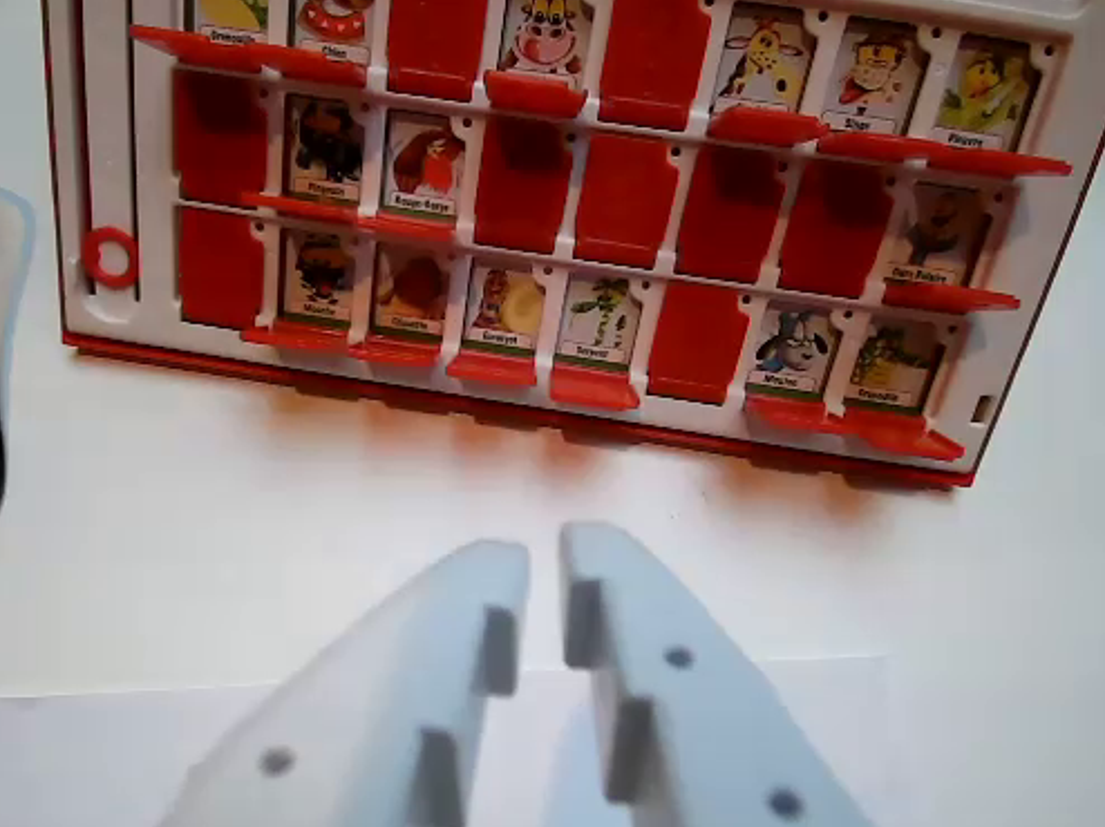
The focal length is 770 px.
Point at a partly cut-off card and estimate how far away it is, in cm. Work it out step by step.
Location: (875, 79)
Endpoints: (834, 68), (917, 87)
Apparent span = √((917 - 834)² + (87 - 68)²) = 85 px
Real span ≈ 2.4 cm
Distance from the camera = focal length · real span / apparent span = 770 · 2.4 / 85 = 21.7 cm
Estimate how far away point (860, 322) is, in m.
0.24
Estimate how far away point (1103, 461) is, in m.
0.27
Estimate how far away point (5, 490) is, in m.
0.25
